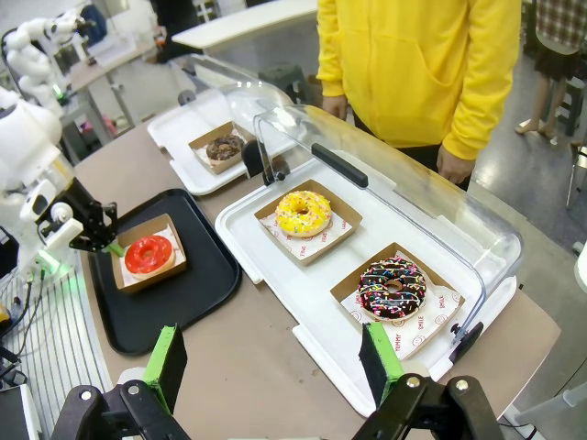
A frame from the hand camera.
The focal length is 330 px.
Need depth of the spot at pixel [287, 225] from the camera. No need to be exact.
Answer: ~58 cm.
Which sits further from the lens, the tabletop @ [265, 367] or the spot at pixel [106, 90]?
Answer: The spot at pixel [106, 90].
